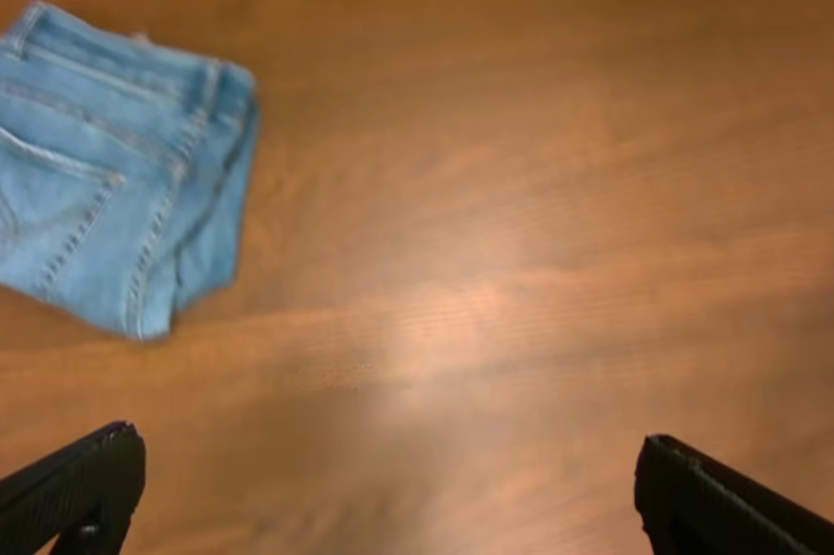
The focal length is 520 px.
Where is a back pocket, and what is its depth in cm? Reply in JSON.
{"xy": [26, 196], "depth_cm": 40.9}
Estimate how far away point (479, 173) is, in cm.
47.5
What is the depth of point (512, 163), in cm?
47.8
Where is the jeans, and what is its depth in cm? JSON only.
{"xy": [78, 204], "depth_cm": 40.2}
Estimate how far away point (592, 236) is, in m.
0.465
